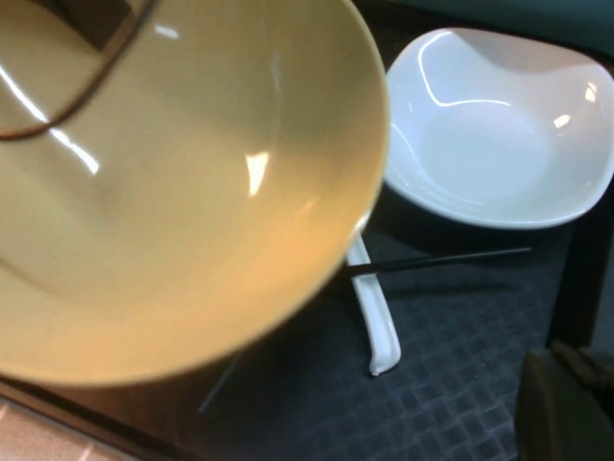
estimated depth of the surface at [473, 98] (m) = 0.345
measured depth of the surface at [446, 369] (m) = 0.275
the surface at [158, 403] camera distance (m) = 0.282
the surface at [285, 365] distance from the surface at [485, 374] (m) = 0.097
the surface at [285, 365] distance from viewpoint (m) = 0.284
